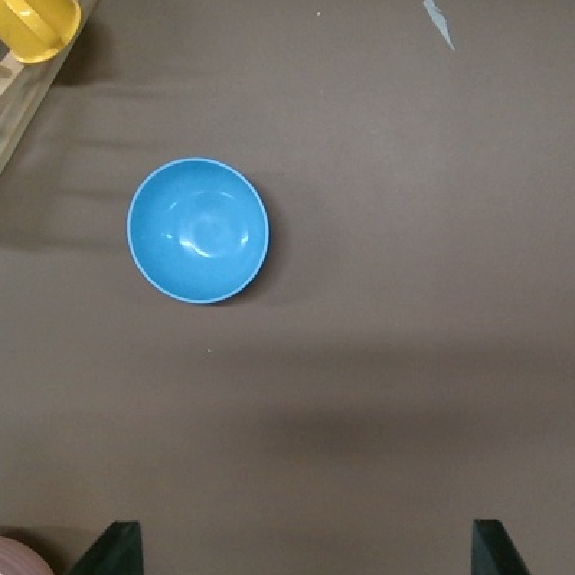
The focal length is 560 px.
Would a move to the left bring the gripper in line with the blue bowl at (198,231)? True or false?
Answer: True
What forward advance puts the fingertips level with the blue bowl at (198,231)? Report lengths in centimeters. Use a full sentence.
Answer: The blue bowl at (198,231) lies ahead of the gripper tips, along the gripper axis, by 40.7 cm.
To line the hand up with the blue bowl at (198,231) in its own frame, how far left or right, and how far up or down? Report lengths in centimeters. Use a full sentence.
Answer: In the end effector's frame, pointing the fingers straight at the blue bowl at (198,231) calls for a shift of 13.8 cm to the left and 11.7 cm up.
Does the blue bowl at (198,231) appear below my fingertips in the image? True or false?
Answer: False.
